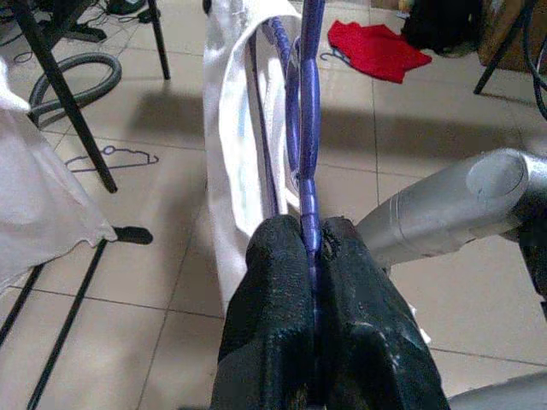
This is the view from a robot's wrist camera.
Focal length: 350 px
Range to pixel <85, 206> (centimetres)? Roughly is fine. 85 centimetres
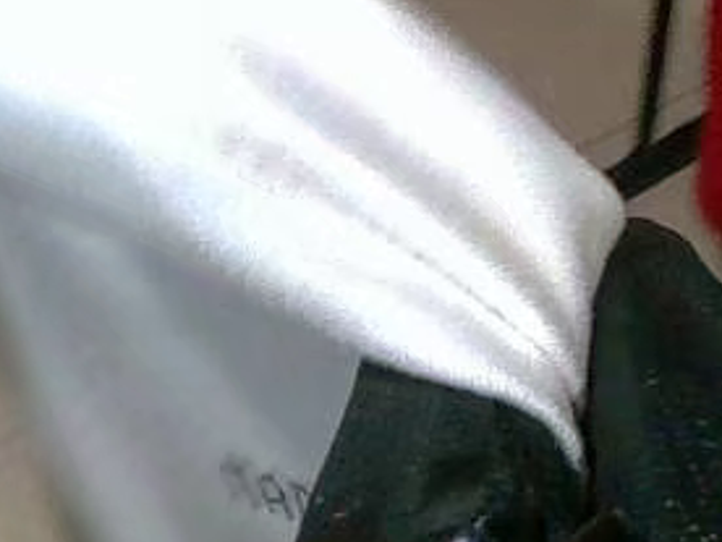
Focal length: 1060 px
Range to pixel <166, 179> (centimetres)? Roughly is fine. 8 centimetres
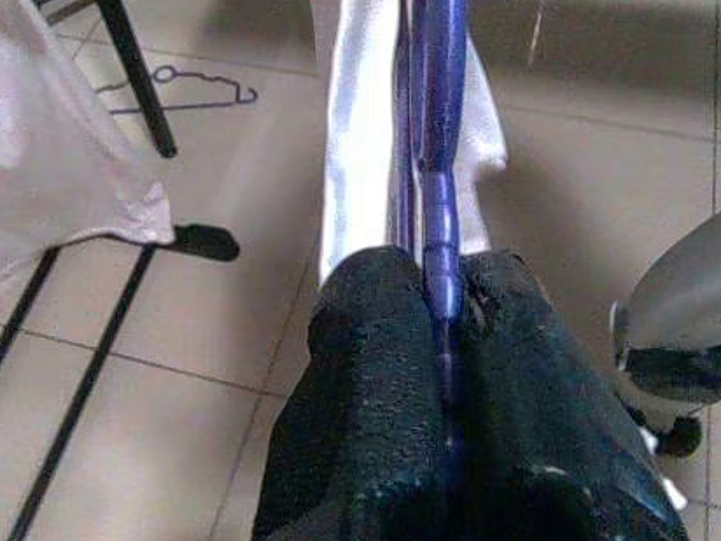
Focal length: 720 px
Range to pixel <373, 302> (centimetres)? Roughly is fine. 8 centimetres
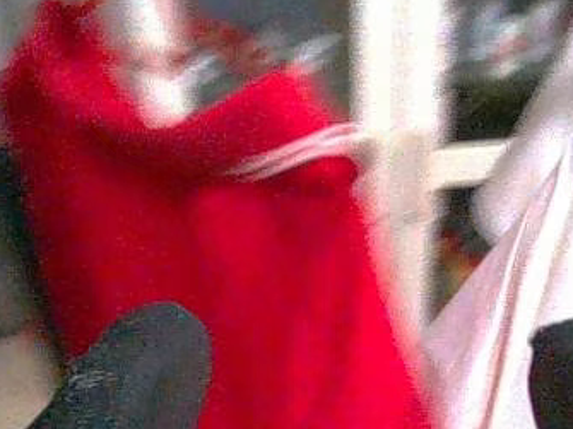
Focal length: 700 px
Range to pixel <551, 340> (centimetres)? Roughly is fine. 9 centimetres
